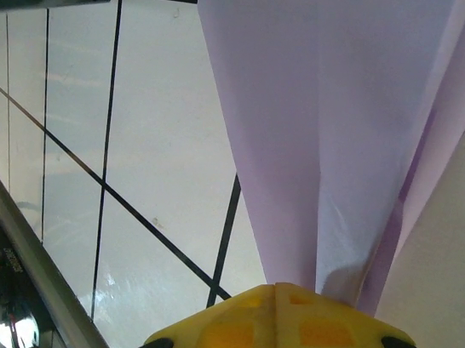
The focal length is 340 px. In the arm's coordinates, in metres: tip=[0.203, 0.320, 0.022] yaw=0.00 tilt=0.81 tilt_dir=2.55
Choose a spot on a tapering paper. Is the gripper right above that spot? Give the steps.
Tapering paper: at (335, 99)
Spot straight below the gripper: (302, 288)
Error right in the image ≈ 0.015 m
Error up in the image ≈ 0.056 m
Image right, in the arm's axes = (cos(yaw), sin(yaw)) = (cos(0.00), sin(0.00)) = (1.000, 0.000)
Image up, in the arm's axes = (-sin(yaw), cos(yaw)) = (0.000, 1.000)
Move = error right · image right + error up · image up = 0.015 · (1.000, 0.000) + 0.056 · (0.000, 1.000) = (0.015, 0.056) m
Goal = tip + move = (0.203, 0.320) + (0.015, 0.056) = (0.218, 0.376) m
Distance to move = √(0.015² + 0.056²) = 0.058 m
Lined up (within 0.02 m)? 0.058 ≥ 0.02, so no
